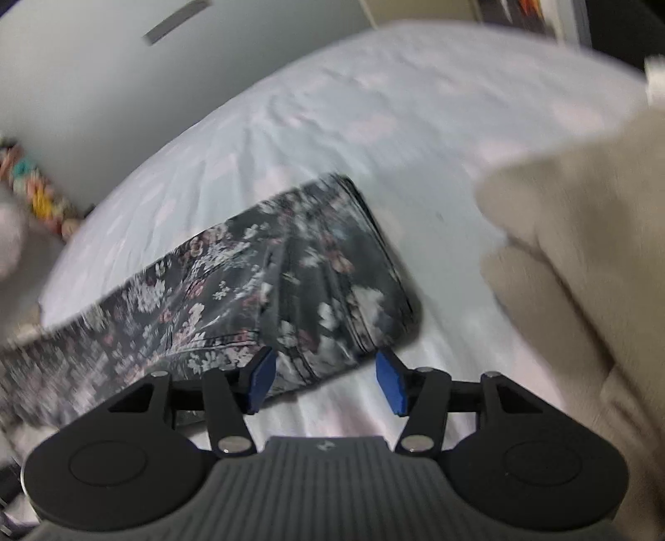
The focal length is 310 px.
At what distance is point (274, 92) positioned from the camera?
696 millimetres

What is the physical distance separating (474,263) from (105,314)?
1.451ft

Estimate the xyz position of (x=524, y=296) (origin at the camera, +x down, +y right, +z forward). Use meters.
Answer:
(0.010, 0.096, 0.127)

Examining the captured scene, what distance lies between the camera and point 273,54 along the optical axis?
4.576 ft

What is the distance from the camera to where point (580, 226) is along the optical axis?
0.10m

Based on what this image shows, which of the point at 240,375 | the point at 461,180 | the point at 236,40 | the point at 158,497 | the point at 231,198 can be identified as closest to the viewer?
the point at 158,497

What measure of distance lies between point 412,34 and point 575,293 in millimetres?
843

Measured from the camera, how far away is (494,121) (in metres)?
0.27

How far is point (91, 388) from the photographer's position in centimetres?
28.9

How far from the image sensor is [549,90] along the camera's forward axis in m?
0.26

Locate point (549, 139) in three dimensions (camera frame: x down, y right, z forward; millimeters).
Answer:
(-134, 219, 221)

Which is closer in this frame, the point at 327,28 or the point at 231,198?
the point at 231,198

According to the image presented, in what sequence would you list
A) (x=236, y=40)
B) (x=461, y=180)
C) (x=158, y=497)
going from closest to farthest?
(x=158, y=497) → (x=461, y=180) → (x=236, y=40)

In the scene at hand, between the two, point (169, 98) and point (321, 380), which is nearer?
point (321, 380)

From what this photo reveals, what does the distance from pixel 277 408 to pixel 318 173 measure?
0.25m

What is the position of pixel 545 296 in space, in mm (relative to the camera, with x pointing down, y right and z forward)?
(9, 102, 117)

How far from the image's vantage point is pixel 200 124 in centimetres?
89.0

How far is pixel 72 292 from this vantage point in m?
0.54

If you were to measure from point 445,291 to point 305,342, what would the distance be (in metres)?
0.10

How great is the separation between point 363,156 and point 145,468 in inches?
13.27

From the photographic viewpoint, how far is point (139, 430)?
2.10 inches

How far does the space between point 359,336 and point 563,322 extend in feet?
0.36
